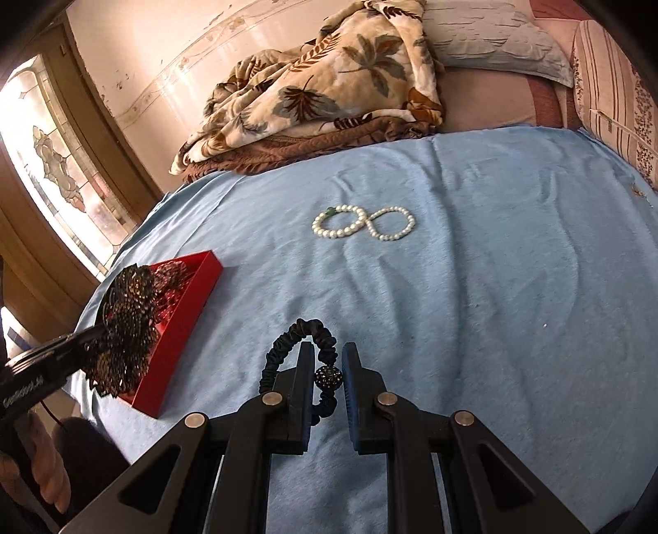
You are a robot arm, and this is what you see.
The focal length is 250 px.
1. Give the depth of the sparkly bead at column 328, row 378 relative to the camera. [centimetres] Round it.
11
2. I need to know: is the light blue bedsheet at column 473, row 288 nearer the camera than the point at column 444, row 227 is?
yes
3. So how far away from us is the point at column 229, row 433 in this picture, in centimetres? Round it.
7
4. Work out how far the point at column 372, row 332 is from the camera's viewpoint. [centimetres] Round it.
20
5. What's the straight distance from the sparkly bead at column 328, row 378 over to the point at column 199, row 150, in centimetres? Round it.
76
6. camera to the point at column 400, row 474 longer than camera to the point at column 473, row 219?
no
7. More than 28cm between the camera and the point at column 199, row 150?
yes
